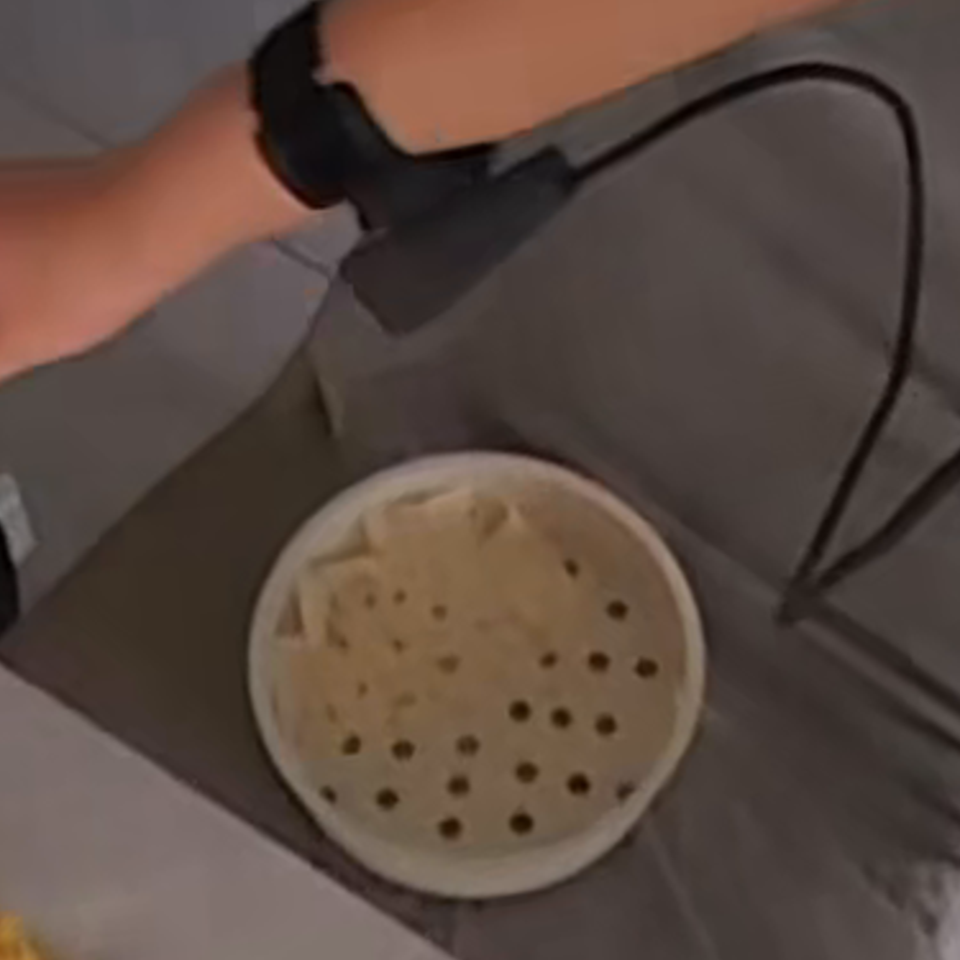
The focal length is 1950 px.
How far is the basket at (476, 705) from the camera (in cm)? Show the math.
Opposite edges: (244, 677), (708, 677)
Real size ~ 21.7 cm
Size in the image = 708 - 244 = 464 px
Depth = focal length * real size / size in the image = 1950 * 21.7 / 464 = 91.2 cm
